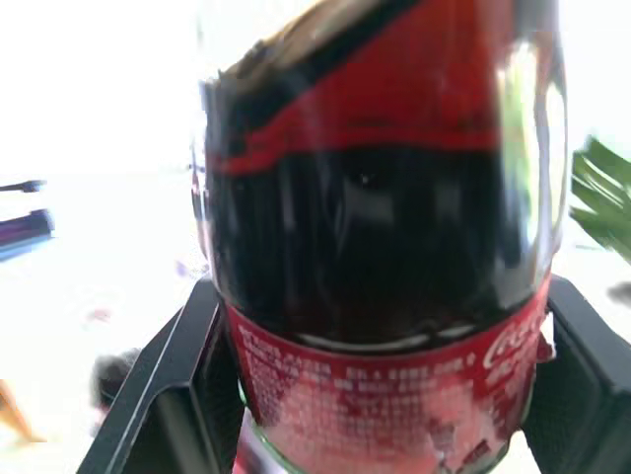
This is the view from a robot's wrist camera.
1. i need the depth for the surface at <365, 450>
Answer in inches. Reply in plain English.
The z-distance from the camera to the surface at <365, 450> is 2.3 in.
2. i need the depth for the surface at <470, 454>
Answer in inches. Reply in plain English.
The z-distance from the camera to the surface at <470, 454> is 2.4 in.
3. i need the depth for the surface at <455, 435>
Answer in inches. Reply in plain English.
The z-distance from the camera to the surface at <455, 435> is 2.3 in.
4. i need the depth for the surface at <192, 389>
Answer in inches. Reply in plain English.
The z-distance from the camera to the surface at <192, 389> is 2.3 in.
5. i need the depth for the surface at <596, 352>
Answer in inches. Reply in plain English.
The z-distance from the camera to the surface at <596, 352> is 2.3 in.
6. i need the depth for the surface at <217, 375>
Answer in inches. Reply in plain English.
The z-distance from the camera to the surface at <217, 375> is 2.5 in.
